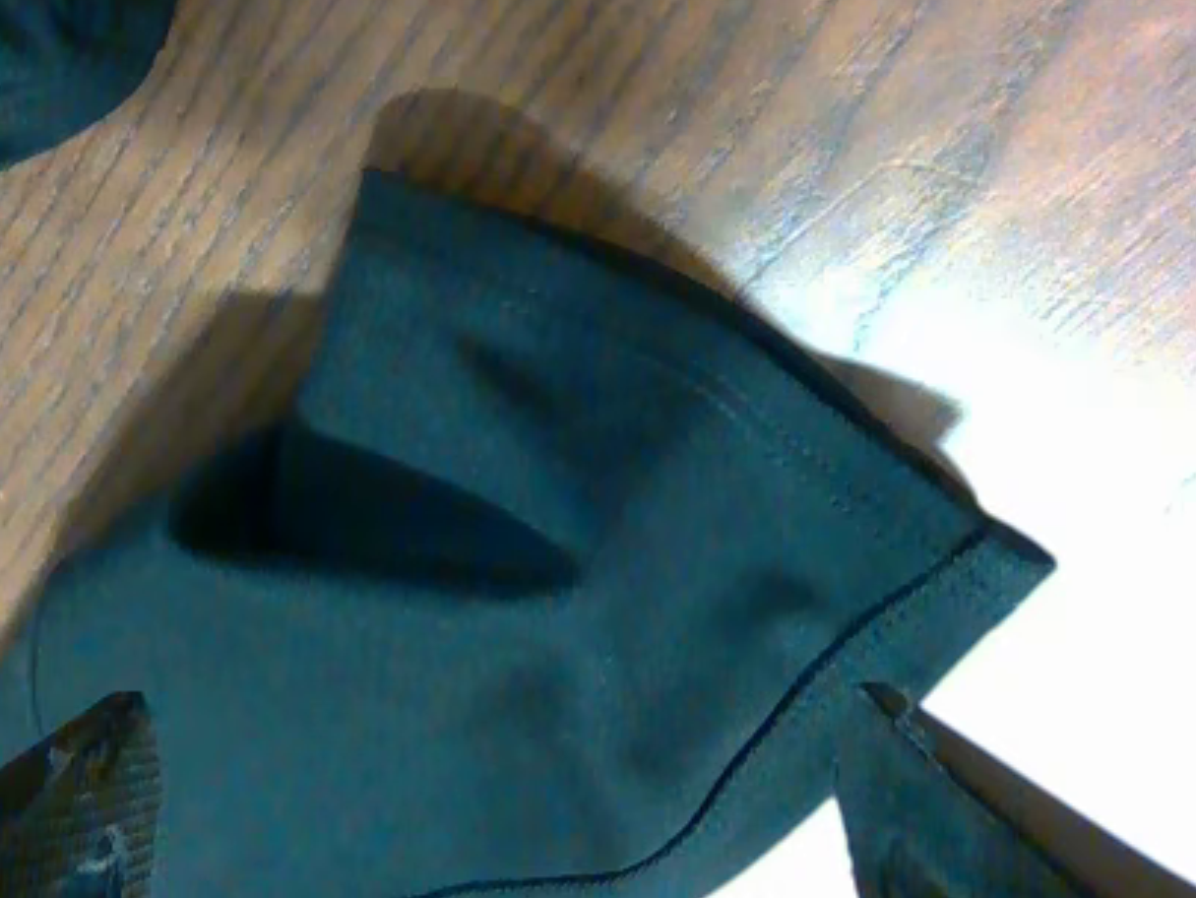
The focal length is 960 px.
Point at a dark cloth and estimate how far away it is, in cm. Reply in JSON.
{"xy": [503, 612], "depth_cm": 12.5}
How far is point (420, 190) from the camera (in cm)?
12.6
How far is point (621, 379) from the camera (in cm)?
12.6
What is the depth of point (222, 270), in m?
0.148
